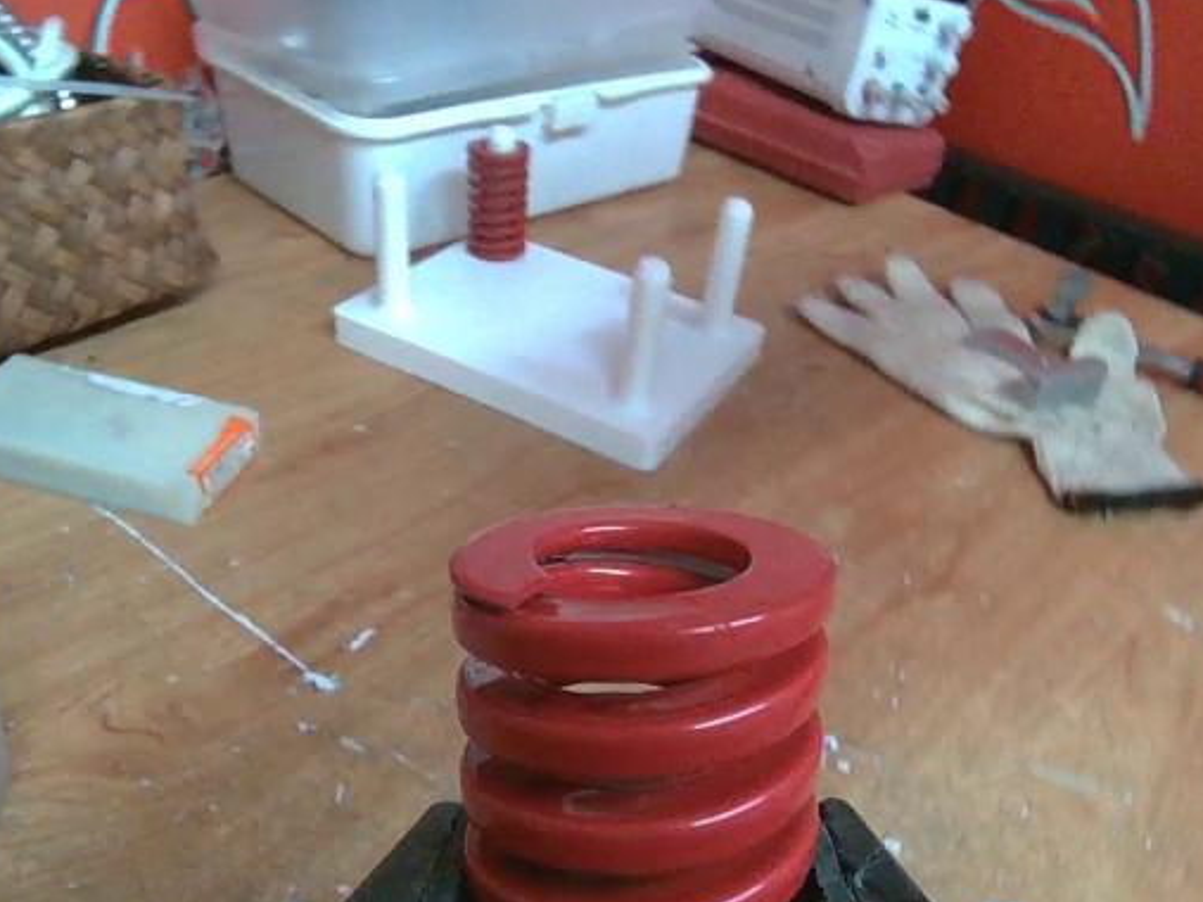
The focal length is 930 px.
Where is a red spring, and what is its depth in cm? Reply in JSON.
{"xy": [637, 687], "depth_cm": 6.2}
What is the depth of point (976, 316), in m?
0.501
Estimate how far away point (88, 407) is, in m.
0.320
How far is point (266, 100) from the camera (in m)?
0.454
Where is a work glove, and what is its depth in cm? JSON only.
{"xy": [1097, 447], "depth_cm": 40.5}
